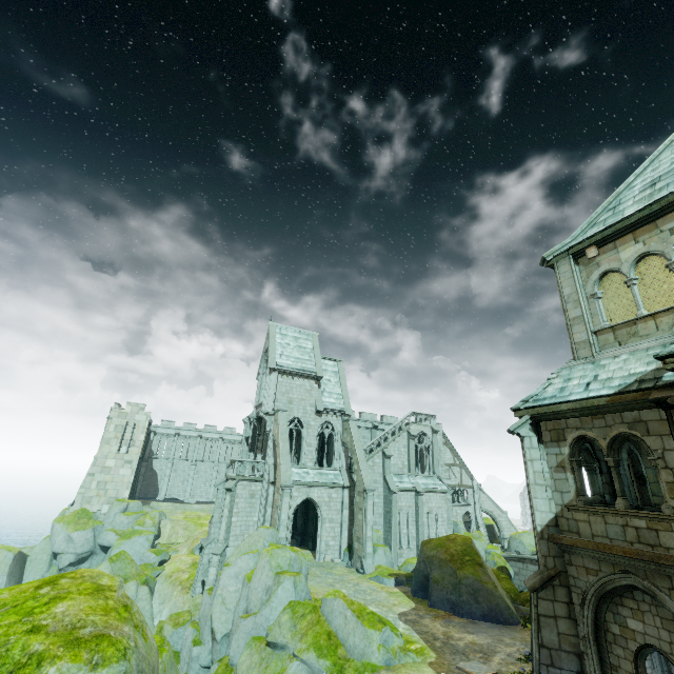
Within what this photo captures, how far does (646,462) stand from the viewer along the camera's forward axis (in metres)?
12.5

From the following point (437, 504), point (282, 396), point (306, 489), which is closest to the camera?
point (306, 489)

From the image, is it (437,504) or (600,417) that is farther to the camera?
(437,504)

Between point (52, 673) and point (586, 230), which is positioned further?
point (586, 230)

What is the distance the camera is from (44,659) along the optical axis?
8.07 ft

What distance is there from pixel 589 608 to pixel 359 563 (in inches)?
810

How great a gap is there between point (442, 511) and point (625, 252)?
31.7 m

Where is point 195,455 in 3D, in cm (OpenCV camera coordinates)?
(-2463, 2060, 5859)

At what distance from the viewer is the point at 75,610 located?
9.45 ft

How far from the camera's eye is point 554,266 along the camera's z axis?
40.7 ft

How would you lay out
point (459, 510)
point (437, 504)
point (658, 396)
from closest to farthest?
point (658, 396) → point (437, 504) → point (459, 510)

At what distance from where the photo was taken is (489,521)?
155 ft

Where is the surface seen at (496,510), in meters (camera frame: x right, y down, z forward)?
(20.18, 21.91, 42.62)

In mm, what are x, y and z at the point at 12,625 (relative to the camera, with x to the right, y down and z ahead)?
(-2580, 2287, 2676)

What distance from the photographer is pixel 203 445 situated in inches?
2361

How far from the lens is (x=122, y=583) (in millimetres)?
3426

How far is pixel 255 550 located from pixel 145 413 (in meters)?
32.8

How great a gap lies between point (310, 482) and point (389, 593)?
10.5m

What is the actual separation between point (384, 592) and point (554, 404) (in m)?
18.2

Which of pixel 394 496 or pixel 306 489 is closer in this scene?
pixel 306 489

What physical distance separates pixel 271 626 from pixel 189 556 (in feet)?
66.8

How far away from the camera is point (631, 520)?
8055 millimetres

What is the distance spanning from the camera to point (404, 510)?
108ft
